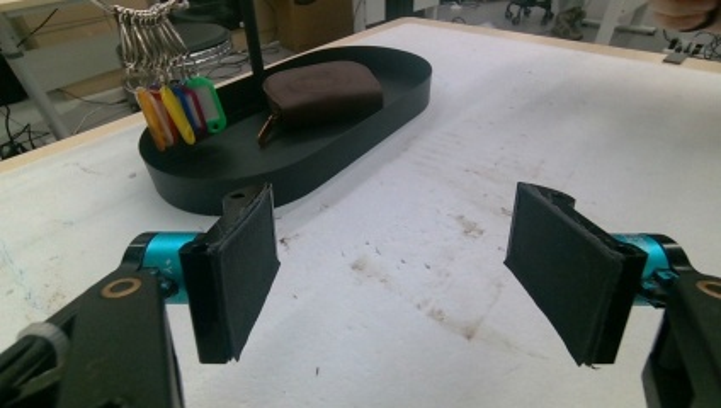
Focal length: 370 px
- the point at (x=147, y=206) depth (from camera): 26.3 cm
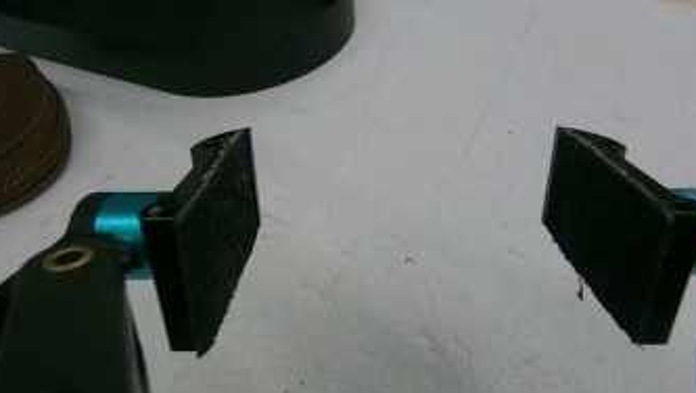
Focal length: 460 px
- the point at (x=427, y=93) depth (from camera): 24.0 cm
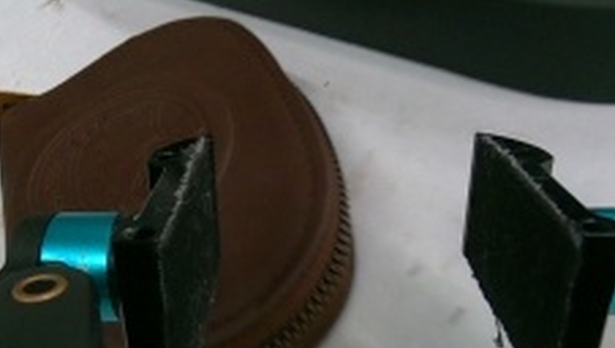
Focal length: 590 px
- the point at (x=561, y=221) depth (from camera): 7.3 cm
